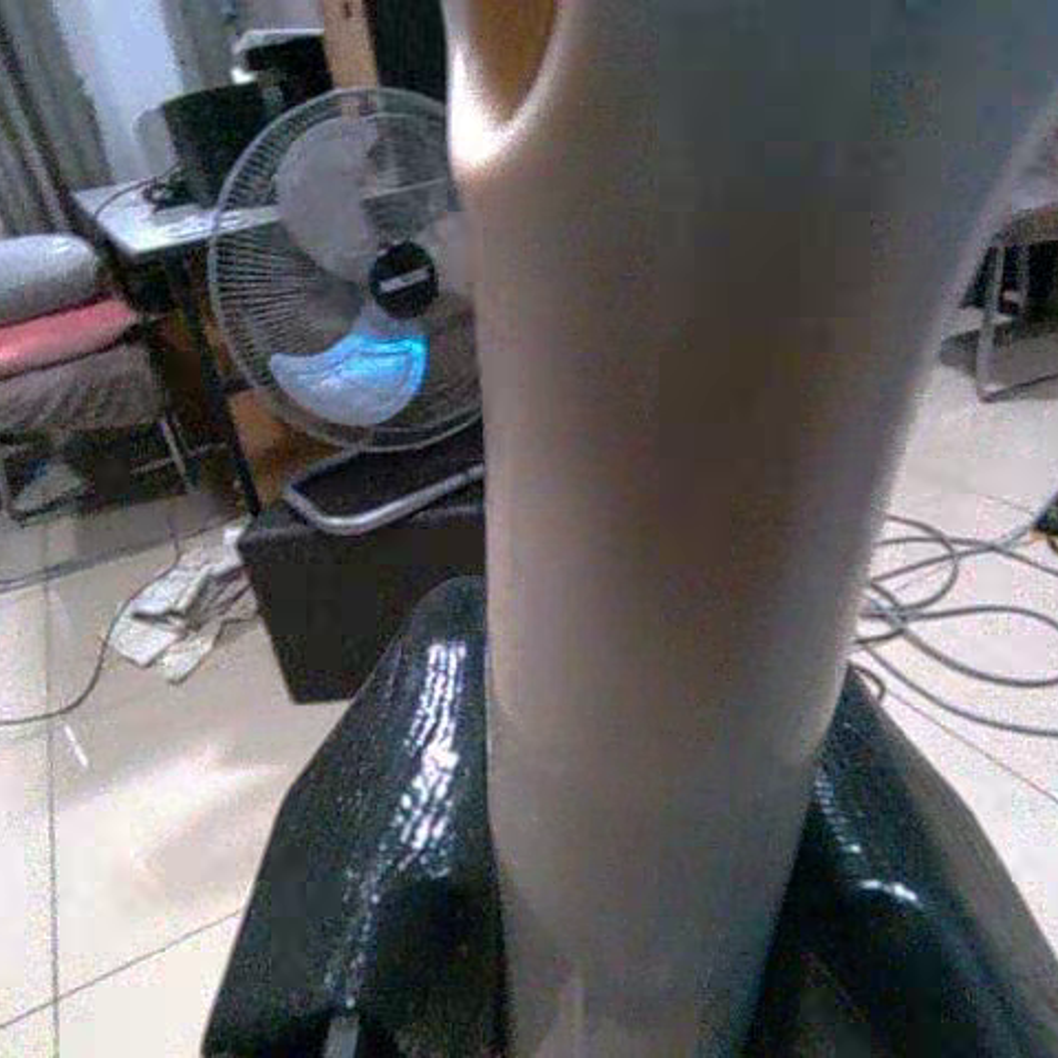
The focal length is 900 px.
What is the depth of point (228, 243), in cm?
100.6
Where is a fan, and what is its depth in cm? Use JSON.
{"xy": [338, 276], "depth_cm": 104.4}
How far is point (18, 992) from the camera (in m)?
0.93
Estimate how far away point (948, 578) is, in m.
1.29
